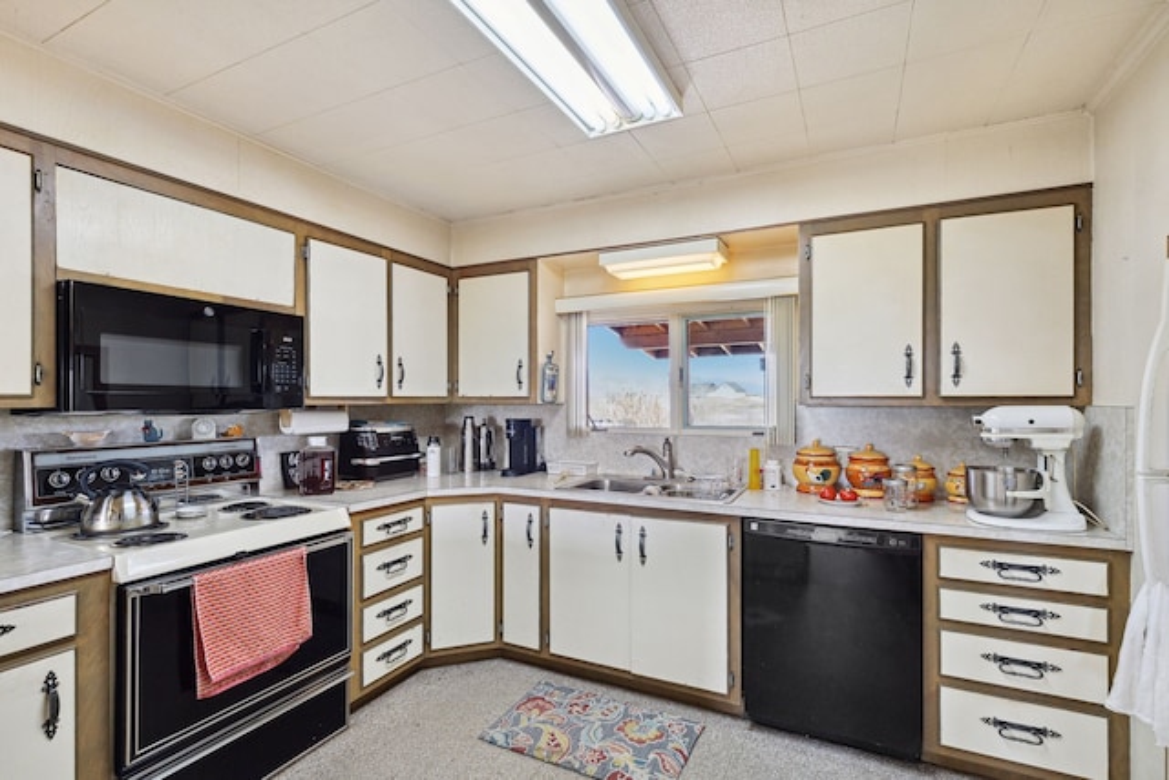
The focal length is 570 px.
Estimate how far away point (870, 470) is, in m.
2.553
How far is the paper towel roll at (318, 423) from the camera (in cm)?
279.0
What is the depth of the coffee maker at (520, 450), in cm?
339.1
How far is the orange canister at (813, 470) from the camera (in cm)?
264.5
